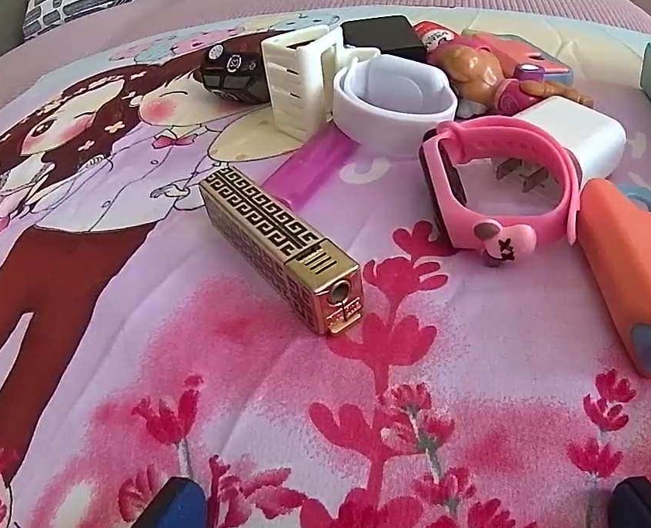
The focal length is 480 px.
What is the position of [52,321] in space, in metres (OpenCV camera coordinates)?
(-0.105, 0.017, 0.160)

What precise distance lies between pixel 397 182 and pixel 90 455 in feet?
0.476

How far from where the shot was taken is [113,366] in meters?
0.139

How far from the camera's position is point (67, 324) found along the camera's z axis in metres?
0.158

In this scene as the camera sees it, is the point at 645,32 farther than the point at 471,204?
Yes

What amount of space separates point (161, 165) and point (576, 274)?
0.647ft

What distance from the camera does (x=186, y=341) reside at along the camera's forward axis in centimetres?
14.1

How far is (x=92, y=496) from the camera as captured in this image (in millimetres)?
108

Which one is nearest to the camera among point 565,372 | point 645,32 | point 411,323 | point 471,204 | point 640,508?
point 640,508

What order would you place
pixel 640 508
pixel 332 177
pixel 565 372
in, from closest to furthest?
1. pixel 640 508
2. pixel 565 372
3. pixel 332 177

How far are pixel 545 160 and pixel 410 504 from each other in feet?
0.403

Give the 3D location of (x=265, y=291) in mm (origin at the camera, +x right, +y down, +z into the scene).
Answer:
(-19, 8, 151)

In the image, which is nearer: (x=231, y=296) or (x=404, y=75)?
(x=231, y=296)

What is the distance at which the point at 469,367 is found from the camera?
0.119 metres

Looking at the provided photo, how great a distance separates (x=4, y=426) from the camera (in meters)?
0.130

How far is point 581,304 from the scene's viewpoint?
0.129 m

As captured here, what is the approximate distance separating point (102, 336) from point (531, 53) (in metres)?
0.253

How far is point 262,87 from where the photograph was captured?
0.253m

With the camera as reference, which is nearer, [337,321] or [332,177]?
[337,321]

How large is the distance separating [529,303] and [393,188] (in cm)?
7.4

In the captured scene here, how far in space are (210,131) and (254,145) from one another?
0.136 ft

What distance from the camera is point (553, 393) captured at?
0.109 m

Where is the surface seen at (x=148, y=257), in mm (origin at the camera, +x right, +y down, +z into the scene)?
(-68, -4, 175)
